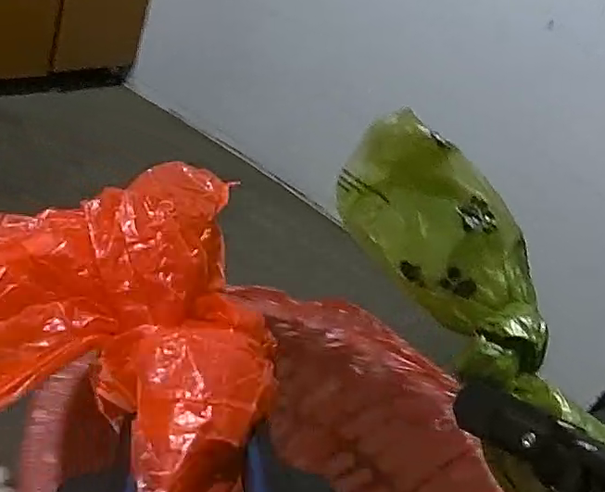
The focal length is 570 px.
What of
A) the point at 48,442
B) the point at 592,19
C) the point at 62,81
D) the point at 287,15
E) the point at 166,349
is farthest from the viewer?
the point at 62,81

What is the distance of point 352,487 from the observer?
0.401 m

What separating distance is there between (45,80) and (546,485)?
2.071 meters

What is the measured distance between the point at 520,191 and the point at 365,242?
123.4 centimetres

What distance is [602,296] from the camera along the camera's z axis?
1.270 meters

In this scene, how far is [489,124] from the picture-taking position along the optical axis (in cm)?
136.6

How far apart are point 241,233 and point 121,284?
1355 millimetres

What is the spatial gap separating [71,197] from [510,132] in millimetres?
1100

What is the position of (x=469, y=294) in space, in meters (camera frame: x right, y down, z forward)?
(0.065, 0.017, 0.214)

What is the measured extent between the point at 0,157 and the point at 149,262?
4.847 feet

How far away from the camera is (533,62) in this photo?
126.1cm

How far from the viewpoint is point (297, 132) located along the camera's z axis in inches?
67.33

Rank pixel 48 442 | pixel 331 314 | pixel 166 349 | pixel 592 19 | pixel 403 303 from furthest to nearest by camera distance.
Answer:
pixel 403 303, pixel 592 19, pixel 331 314, pixel 48 442, pixel 166 349

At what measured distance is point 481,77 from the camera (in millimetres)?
1347

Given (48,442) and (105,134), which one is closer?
(48,442)

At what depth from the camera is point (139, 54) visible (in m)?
2.014

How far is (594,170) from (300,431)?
1123 millimetres

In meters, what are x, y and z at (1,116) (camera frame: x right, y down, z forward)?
(-0.911, -0.422, 1.555)

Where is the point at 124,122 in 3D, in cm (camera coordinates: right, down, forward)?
(-57.7, -41.7, 179.7)

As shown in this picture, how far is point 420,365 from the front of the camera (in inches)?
15.03

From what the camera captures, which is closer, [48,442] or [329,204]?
[48,442]

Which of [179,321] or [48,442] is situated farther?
[48,442]

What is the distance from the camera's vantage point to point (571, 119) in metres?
1.237
